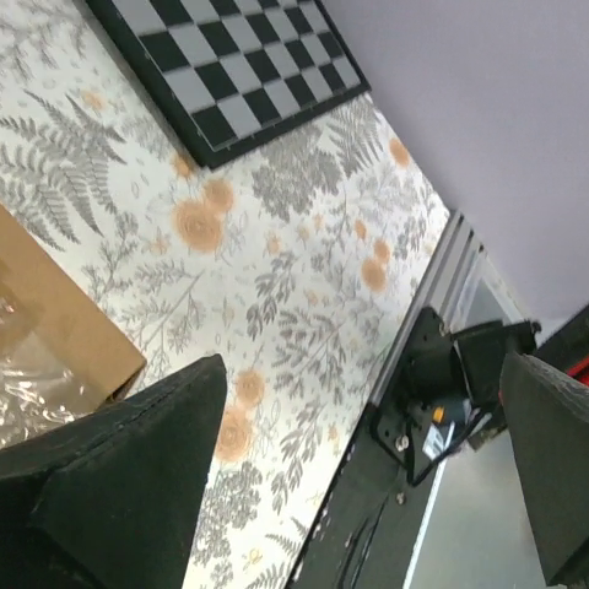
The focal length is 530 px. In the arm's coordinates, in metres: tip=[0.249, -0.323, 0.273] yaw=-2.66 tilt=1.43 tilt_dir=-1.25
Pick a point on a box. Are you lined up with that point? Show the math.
Box: at (7, 318)
Spot straight below the gripper: (42, 473)
Error right in the image: about -0.073 m
Error up in the image: about 0.016 m
Image right, in the arm's axes = (cos(yaw), sin(yaw)) = (cos(-2.66), sin(-2.66)) = (-0.886, -0.463)
Image up, in the arm's axes = (-sin(yaw), cos(yaw)) = (0.463, -0.886)
Move = error right * image right + error up * image up = -0.073 * (-0.886, -0.463) + 0.016 * (0.463, -0.886) = (0.072, 0.020) m
New position = tip + move = (0.249, -0.323) + (0.072, 0.020) = (0.321, -0.303) m
Distance to move = sqrt(0.072^2 + 0.020^2) = 0.075 m
Lined up (within 0.02 m)? 0.075 >= 0.02, so no
